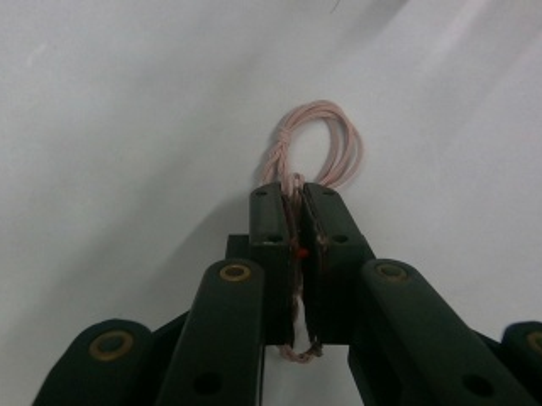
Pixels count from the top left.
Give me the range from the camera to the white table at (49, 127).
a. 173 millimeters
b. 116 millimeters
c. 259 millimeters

b. 116 millimeters

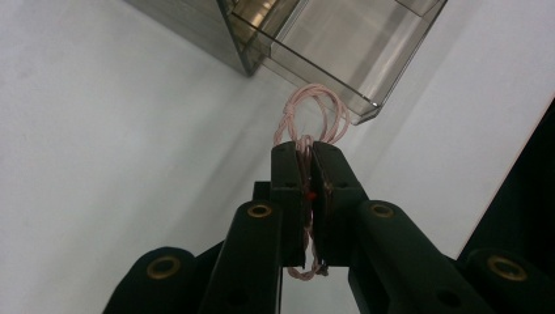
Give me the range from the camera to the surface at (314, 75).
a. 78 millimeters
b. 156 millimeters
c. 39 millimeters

b. 156 millimeters

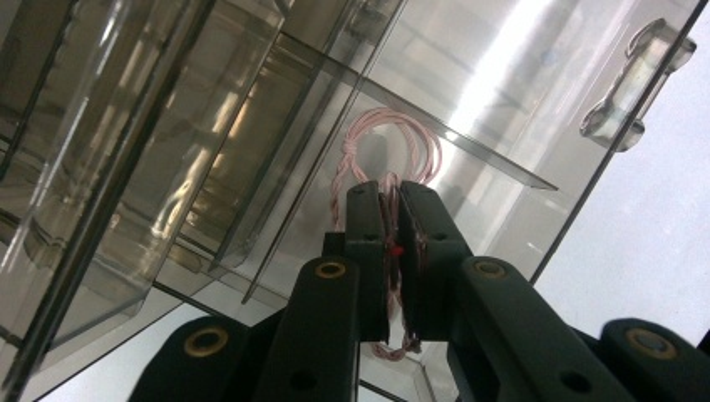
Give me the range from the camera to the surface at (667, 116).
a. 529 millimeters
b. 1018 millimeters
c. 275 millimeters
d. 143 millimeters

d. 143 millimeters

